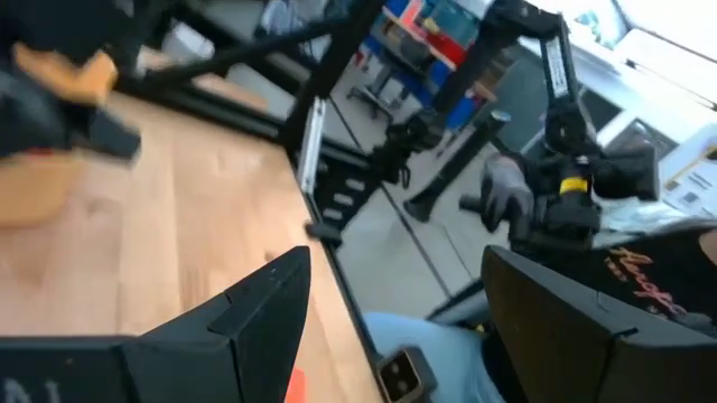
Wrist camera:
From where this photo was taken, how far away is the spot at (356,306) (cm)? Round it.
44 centimetres.
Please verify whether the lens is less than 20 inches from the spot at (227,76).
Nope.
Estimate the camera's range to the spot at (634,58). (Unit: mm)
4023 millimetres.
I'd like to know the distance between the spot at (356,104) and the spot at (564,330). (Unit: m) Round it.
4.30 metres.
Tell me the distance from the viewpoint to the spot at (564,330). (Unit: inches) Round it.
3 inches.
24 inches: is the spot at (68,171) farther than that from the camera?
Nope.
